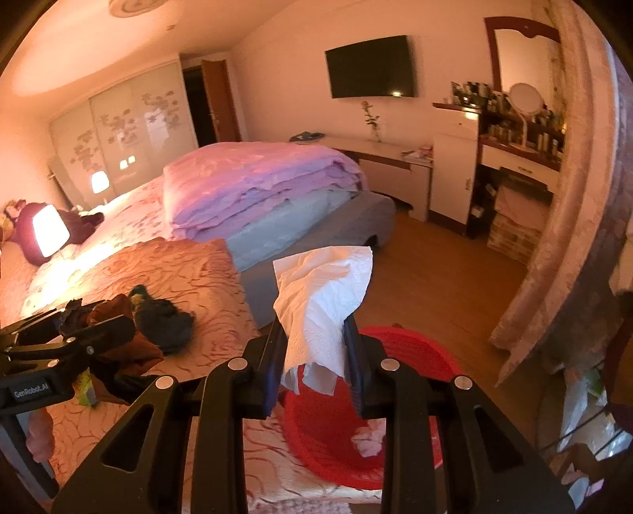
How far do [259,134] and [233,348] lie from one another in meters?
4.21

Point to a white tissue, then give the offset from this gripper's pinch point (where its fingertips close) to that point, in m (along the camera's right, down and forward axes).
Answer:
(321,301), offset (0.002, -0.020, -0.031)

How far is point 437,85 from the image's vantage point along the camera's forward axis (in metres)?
1.24

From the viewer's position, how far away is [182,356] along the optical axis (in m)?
0.25

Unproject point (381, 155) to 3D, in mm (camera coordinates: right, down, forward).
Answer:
(484, -758, 1593)

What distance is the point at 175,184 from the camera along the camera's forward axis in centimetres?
99.3

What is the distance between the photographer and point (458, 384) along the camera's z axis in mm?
63

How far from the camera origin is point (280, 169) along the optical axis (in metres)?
0.94

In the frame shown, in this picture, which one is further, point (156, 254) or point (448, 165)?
point (448, 165)

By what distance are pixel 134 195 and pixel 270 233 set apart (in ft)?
5.50

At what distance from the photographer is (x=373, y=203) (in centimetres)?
115.1

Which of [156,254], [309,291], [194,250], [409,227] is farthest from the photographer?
[409,227]

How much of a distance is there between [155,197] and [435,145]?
180.2 centimetres

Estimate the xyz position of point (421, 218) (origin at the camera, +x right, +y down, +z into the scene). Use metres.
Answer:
(0.732, -0.289, 1.529)

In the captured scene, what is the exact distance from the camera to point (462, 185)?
3.850ft

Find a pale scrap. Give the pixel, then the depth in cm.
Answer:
(368, 439), 29.2 cm

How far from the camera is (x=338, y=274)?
116mm

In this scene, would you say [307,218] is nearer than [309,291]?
No

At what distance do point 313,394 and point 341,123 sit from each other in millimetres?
2517
